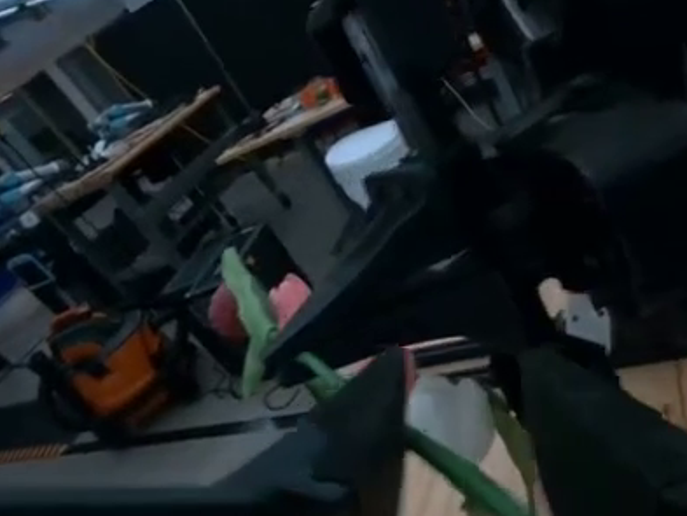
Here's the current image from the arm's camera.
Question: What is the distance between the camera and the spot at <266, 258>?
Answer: 256.7 cm

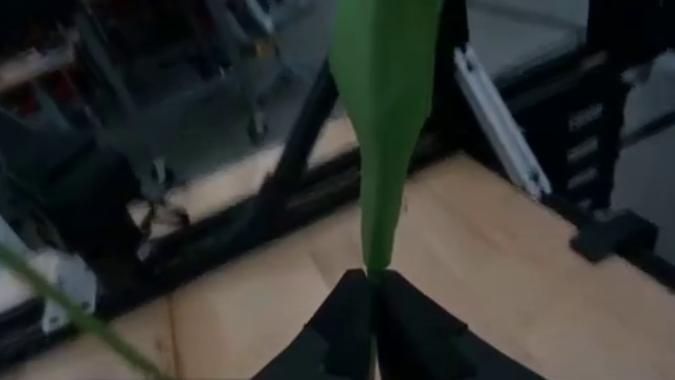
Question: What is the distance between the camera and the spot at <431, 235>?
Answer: 38.9 cm

